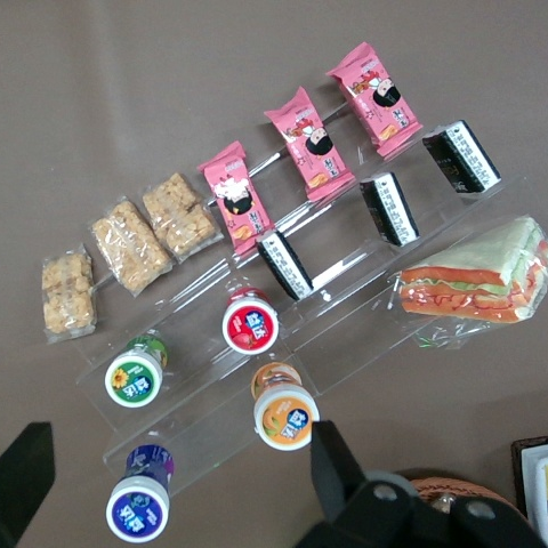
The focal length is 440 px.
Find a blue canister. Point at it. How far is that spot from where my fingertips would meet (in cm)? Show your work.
Where the fingertips would meet: at (186, 425), depth: about 15.5 cm
Blue canister: at (136, 514), depth: about 38.5 cm
Ahead = object depth - fingertip depth = 38.5 - 15.5 = 23.0 cm
Right of the fingertips: about -5.9 cm
Down from the fingertips: about 15.8 cm
Distance = sqrt(ahead^2 + right^2 + down^2) = sqrt(23.0^2 + (-5.9)^2 + 15.8^2) = 28.5 cm
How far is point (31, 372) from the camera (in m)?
0.616
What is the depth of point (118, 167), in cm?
58.2
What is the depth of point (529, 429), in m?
0.606
